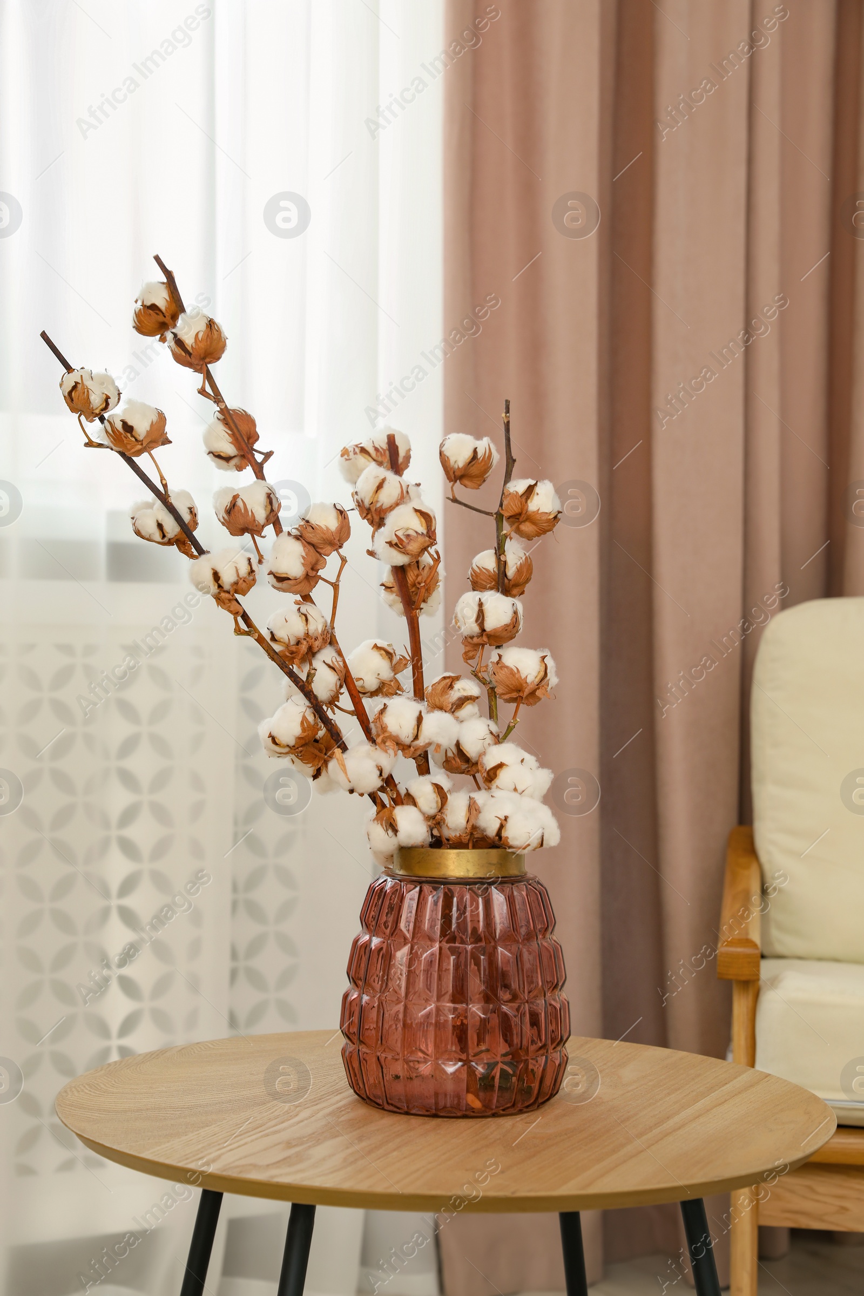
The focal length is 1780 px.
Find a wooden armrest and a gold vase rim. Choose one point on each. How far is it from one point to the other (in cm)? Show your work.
Wooden armrest: at (740, 910), depth ~ 217.7 cm
Gold vase rim: at (456, 863), depth ~ 145.9 cm
Difference in the image plane ~ 38.6 cm
Depth difference = 217.7 - 145.9 = 71.8 cm
Straight-line distance = sqrt(difference in the image plane**2 + depth difference**2) = sqrt(38.6**2 + 71.8**2) = 81.5 cm
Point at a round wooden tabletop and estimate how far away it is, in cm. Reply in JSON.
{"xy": [446, 1160], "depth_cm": 133.1}
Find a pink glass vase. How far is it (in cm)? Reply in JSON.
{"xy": [456, 997], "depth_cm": 142.9}
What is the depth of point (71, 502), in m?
2.190
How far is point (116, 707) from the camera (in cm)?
220.9
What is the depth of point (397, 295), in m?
2.397
